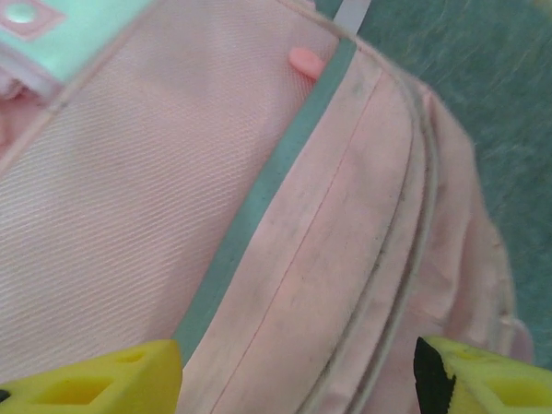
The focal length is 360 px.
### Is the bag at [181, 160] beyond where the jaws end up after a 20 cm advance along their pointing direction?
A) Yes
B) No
B) No

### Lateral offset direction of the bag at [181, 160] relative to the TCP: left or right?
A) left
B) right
A) left

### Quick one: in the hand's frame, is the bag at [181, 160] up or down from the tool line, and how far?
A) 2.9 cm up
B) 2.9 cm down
A) 2.9 cm up

